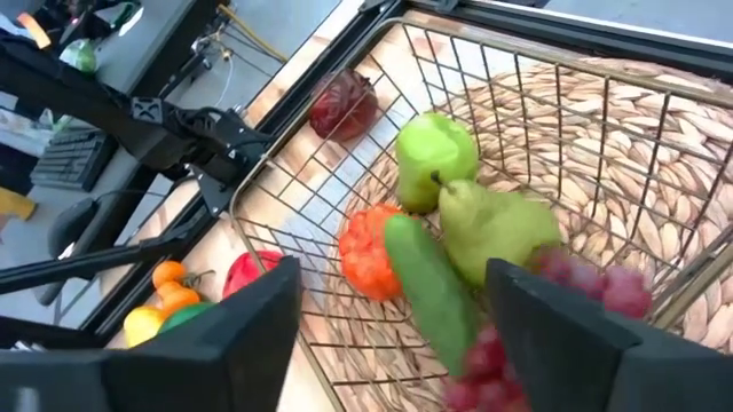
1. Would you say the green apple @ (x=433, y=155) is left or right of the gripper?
Easy: right.
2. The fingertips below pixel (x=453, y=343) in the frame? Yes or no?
No.
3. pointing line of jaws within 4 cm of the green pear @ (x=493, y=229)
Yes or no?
No.
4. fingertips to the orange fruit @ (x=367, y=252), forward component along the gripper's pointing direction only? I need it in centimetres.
Approx. 17.6 cm.
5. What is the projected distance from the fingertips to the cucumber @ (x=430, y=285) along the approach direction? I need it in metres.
Roughly 0.122 m.
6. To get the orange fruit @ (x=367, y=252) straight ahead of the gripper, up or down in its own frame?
Shift down.
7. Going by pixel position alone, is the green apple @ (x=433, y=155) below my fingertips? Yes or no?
No.
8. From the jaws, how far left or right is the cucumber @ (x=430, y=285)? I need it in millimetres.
35 mm to the right, more or less.
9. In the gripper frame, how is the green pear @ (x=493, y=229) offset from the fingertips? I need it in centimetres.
Move 7.3 cm to the right, 4.0 cm down and 12.3 cm forward.
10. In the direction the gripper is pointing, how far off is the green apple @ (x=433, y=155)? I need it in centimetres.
20.4 cm ahead.
